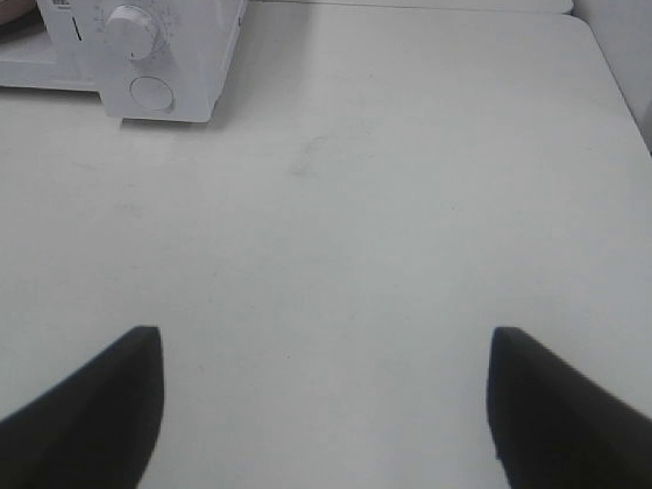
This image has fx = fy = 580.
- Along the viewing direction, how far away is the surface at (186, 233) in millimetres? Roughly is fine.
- 456 mm.
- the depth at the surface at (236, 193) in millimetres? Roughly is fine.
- 484 mm.
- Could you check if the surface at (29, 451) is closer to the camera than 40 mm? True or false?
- False.
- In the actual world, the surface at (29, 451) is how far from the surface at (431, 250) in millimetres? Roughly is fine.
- 394 mm.
